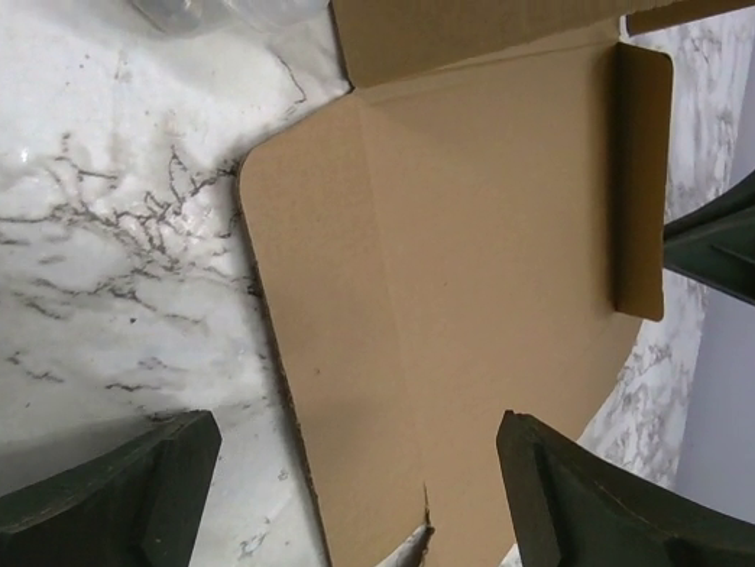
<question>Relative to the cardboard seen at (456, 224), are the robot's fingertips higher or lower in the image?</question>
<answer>lower</answer>
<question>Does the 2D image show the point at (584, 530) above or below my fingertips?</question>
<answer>below</answer>
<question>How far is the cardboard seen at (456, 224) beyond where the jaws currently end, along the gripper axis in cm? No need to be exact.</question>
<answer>about 11 cm</answer>
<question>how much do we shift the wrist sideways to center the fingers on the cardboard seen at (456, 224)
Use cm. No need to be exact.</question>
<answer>4 cm to the right</answer>
